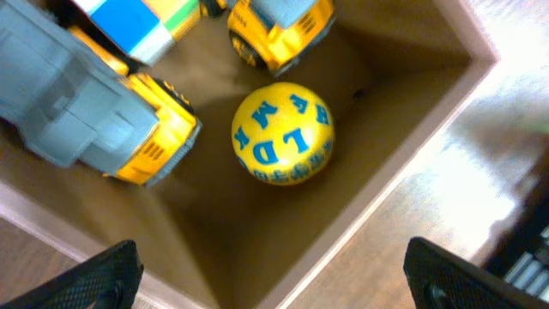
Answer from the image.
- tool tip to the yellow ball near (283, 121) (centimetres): 8.1
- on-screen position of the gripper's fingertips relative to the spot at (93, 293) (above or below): above
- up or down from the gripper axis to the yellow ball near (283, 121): up
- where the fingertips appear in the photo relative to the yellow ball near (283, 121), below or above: below
